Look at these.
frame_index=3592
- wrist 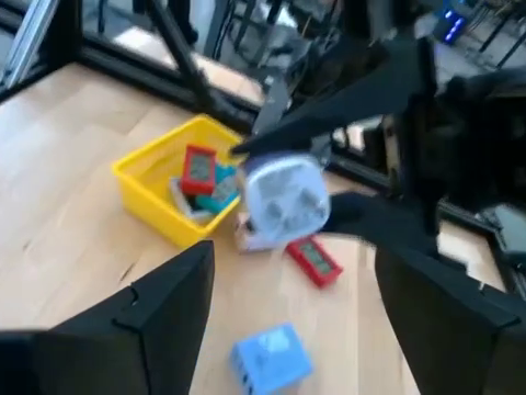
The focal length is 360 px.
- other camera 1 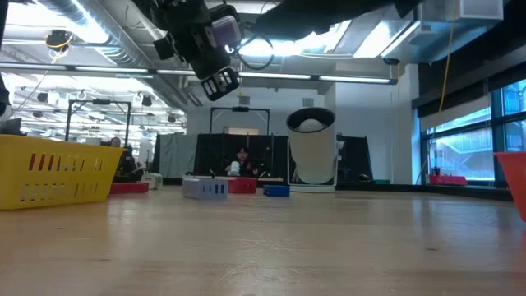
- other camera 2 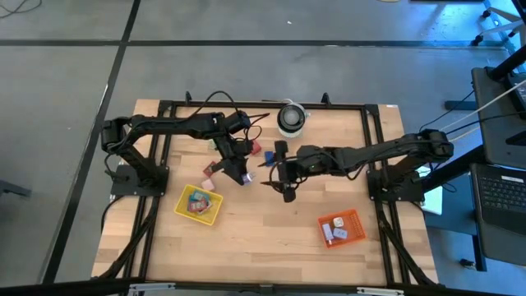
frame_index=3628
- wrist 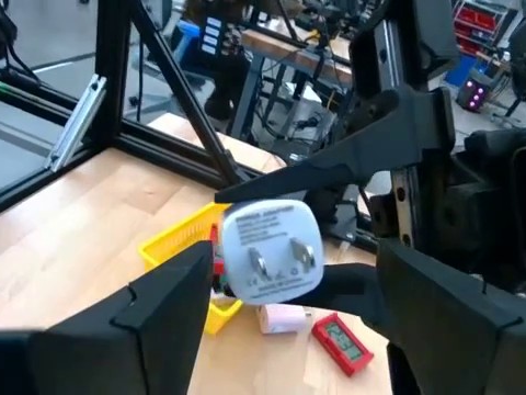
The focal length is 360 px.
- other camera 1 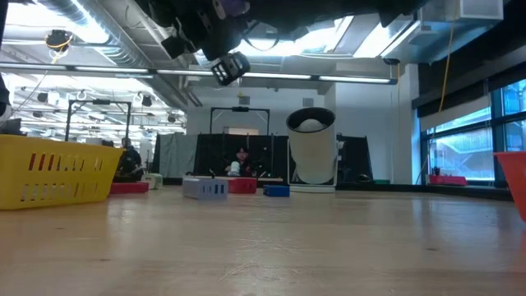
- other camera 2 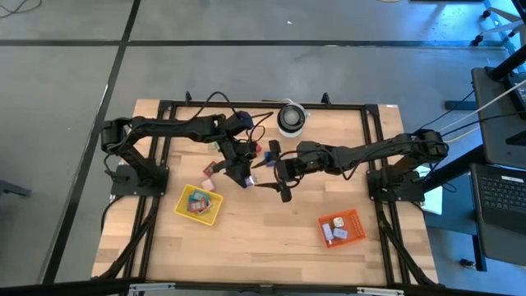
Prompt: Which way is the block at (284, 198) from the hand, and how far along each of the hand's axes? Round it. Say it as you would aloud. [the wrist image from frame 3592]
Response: left by zero inches, up by zero inches, forward by one inch

